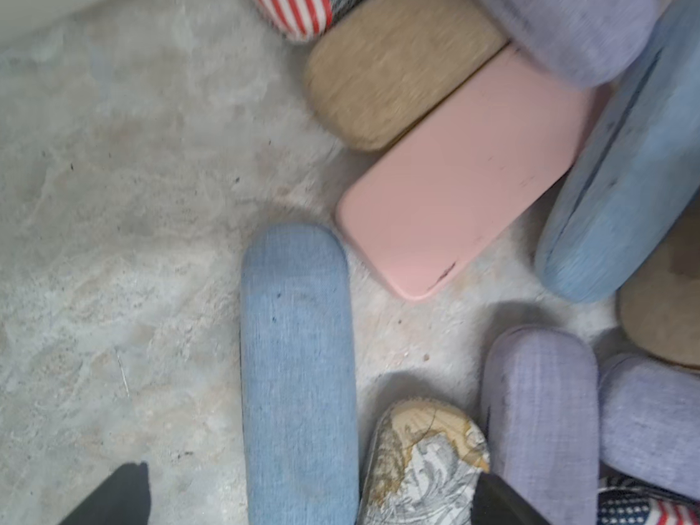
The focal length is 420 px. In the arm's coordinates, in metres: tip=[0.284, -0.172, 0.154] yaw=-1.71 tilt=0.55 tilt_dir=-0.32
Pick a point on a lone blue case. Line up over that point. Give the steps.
Lone blue case: pixel (297, 365)
Going straight down, the gripper lands at: (289, 366)
Error right in the picture ≈ 0.003 m
Error up in the picture ≈ -0.001 m
Picture right, in the arm's axes = (cos(yaw), sin(yaw)) = (cos(-1.71), sin(-1.71)) = (-0.139, -0.990)
Picture up, in the arm's axes = (-sin(yaw), cos(yaw)) = (0.990, -0.139)
Move = error right * picture right + error up * picture up = 0.003 * (-0.139, -0.990) + (-0.001) * (0.990, -0.139) = (-0.001, -0.003) m
Goal = tip + move = (0.284, -0.172) + (-0.001, -0.003) = (0.283, -0.175) m
Length of the move = sqrt((-0.001)^2 + (-0.003)^2) = 0.003 m
Lined up to begin with (within 0.02 m)? 0.003 < 0.02, so yes
